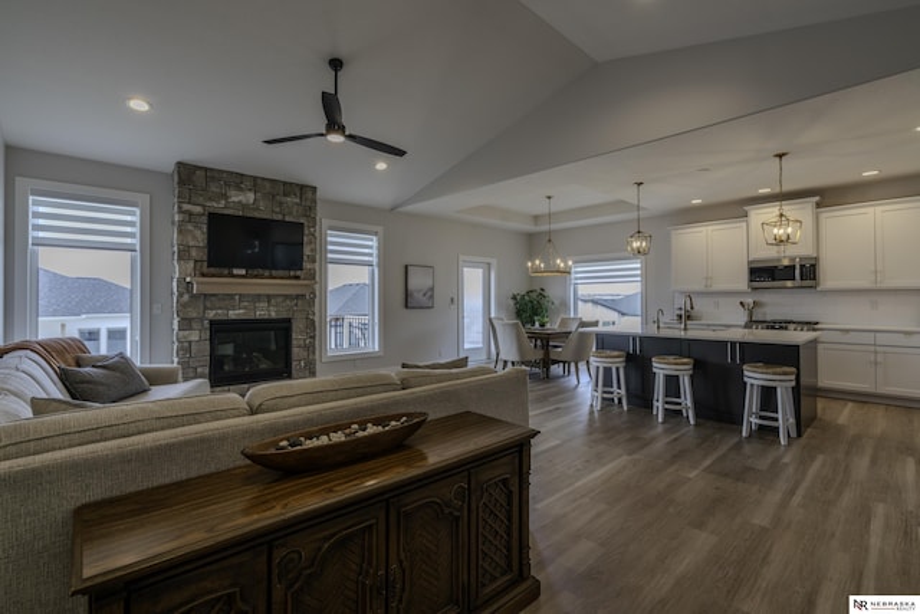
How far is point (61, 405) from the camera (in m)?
1.69
